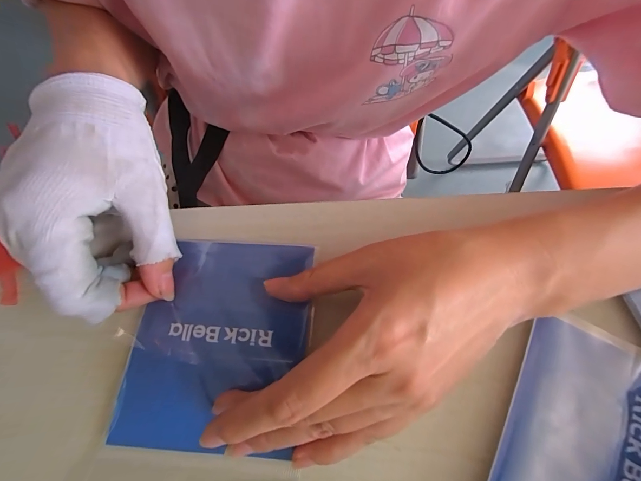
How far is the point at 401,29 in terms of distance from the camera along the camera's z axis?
0.18 m

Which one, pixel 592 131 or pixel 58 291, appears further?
pixel 592 131

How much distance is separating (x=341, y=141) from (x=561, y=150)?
486mm

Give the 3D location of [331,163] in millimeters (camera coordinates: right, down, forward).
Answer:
(12, -87, 342)

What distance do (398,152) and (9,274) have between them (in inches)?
15.53

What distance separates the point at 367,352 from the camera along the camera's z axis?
0.11m

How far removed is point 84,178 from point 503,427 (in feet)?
0.74

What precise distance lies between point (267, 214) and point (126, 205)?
0.254ft

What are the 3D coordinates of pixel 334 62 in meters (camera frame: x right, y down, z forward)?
(0.010, -0.126, 0.213)

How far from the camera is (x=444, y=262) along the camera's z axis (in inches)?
5.16

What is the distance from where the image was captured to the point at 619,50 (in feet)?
0.61

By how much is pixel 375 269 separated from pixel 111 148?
141mm

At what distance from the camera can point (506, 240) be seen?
0.14 meters

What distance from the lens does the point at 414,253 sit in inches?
5.55

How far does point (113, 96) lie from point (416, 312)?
18.4cm

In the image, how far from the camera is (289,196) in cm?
36.1

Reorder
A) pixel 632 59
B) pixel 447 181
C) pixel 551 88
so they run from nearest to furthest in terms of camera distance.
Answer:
pixel 632 59
pixel 551 88
pixel 447 181

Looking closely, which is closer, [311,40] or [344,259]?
[344,259]

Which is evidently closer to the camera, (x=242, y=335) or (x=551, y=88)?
(x=242, y=335)

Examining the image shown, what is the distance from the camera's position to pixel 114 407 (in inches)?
6.04

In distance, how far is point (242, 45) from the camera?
19.8 centimetres

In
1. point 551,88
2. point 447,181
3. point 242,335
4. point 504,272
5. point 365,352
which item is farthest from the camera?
point 447,181

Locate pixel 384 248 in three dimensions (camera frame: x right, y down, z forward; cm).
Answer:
(3.2, 0.4, 14.9)
